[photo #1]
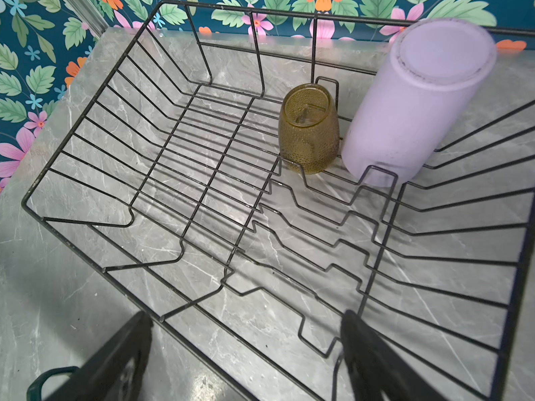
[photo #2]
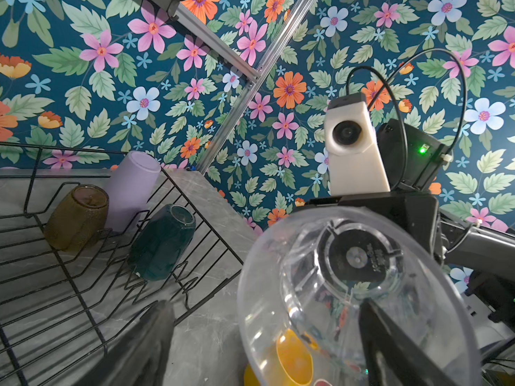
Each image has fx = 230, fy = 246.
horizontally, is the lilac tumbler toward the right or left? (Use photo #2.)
left

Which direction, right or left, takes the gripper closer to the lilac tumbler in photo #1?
right

